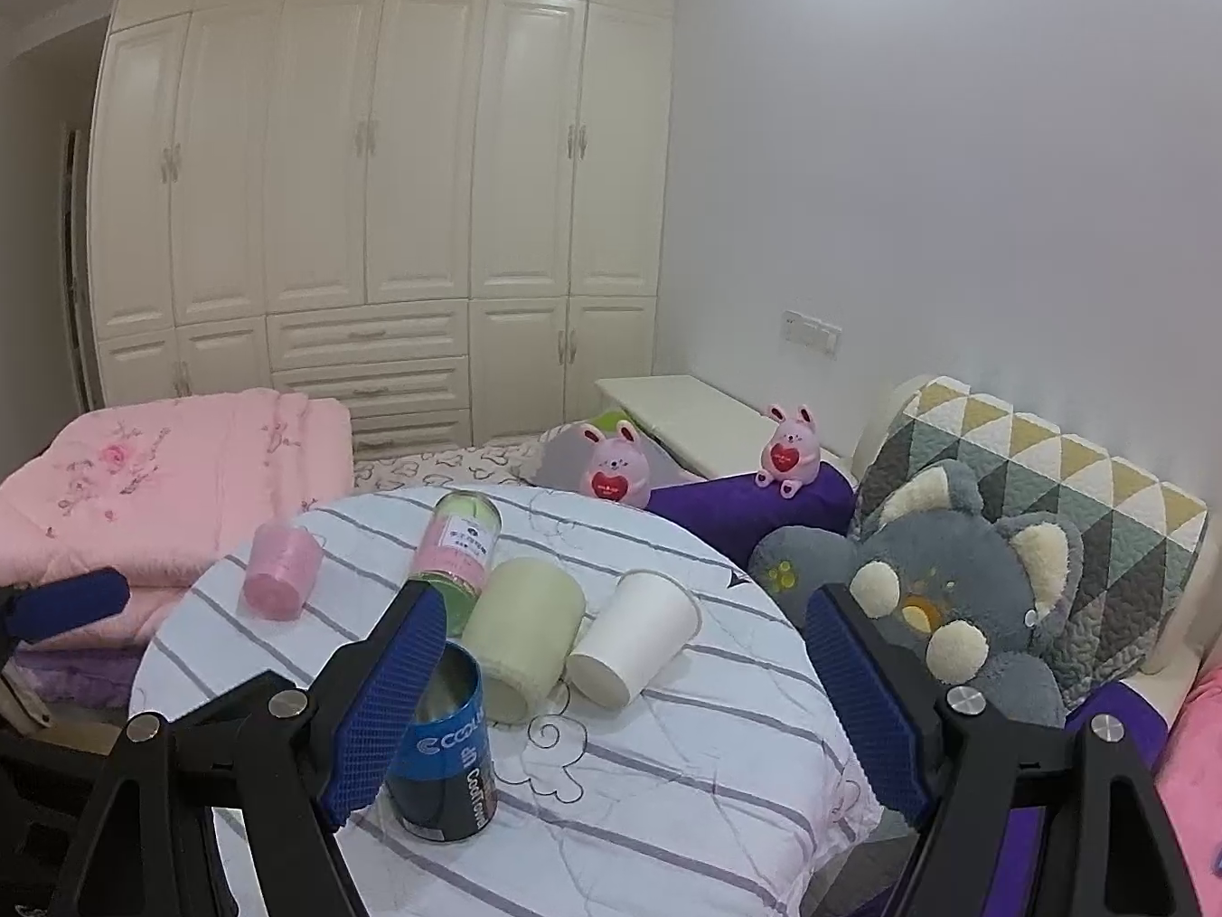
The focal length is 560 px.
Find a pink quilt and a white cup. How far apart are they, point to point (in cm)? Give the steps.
Pink quilt: at (147, 493), depth ≈ 80.9 cm
White cup: at (650, 619), depth ≈ 36.8 cm
Difference across the image ≈ 96.6 cm
Depth difference = 80.9 − 36.8 = 44.1 cm
Total distance = √(difference across the image² + depth difference²) = √(96.6² + 44.1²) = 106.2 cm
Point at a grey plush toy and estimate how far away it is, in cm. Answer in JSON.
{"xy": [976, 594], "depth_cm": 65.9}
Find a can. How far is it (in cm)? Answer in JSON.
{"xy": [439, 778], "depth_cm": 22.1}
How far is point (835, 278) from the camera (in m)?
1.355
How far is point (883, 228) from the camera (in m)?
1.178
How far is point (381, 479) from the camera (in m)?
1.534
